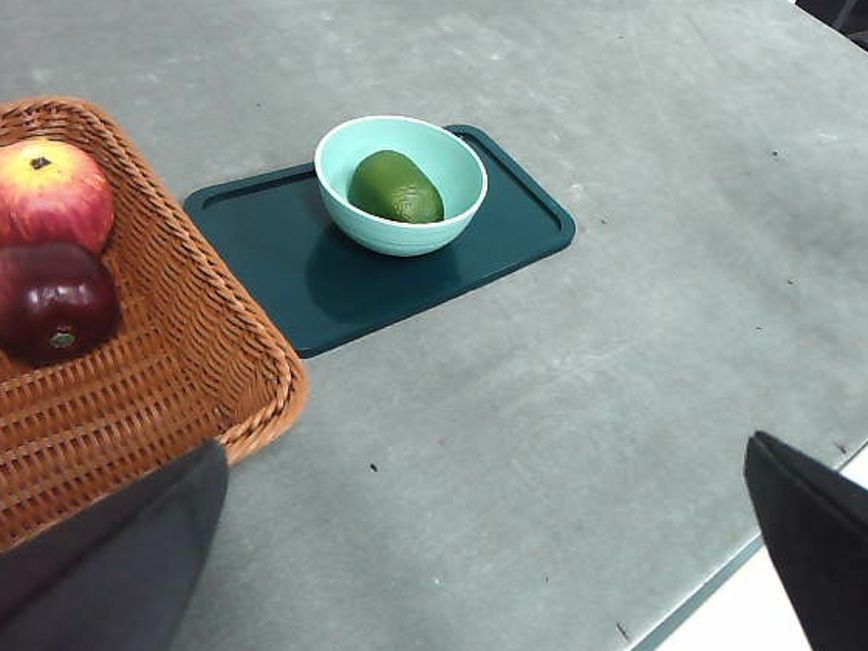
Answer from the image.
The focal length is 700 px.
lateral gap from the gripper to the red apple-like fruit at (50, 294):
left: 0.22 metres
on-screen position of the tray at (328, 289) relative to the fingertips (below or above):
above
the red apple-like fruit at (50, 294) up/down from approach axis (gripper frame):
down: 0.06 metres
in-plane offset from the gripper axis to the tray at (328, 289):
left: 0.11 metres / down: 0.10 metres
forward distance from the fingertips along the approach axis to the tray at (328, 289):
0.34 metres
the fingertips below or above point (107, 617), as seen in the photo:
above
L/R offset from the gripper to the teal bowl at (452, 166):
left: 0.03 metres
